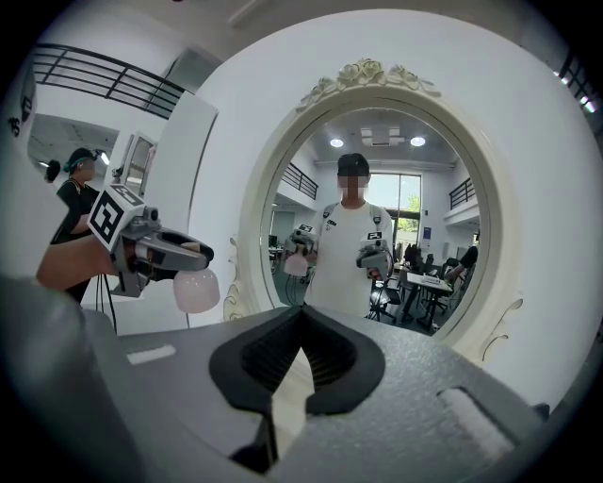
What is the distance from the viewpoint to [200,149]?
0.632m

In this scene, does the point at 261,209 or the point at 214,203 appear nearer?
the point at 261,209

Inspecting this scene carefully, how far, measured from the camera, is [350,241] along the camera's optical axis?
700mm

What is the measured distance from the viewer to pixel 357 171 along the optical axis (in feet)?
2.154

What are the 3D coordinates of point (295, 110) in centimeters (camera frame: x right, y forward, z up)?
(-1.6, 27.0, 30.9)

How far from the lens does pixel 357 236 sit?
692 mm

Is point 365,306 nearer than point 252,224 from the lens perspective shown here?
No

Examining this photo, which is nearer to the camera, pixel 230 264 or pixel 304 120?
pixel 304 120

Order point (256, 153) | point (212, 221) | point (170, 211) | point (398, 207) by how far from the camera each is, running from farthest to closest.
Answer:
point (398, 207) → point (170, 211) → point (212, 221) → point (256, 153)

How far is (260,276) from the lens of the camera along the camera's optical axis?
0.333 meters

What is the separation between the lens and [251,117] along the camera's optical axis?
0.388 m

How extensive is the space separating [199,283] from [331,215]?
0.696 meters

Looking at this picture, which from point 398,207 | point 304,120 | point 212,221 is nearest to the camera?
point 304,120

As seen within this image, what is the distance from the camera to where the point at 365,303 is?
0.701 metres

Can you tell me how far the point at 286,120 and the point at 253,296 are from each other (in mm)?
428

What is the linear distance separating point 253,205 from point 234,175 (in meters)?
0.171

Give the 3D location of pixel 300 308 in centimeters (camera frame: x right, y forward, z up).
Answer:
(-0.1, 10.0, -5.1)

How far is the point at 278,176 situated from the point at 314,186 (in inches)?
196.68

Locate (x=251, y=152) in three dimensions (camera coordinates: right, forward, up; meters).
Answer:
(-0.146, 0.359, 0.254)

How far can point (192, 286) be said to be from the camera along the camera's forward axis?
16.0 cm

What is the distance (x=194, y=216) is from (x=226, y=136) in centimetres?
41.2

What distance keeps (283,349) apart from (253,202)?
30.9 centimetres

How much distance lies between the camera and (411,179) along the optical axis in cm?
401.1
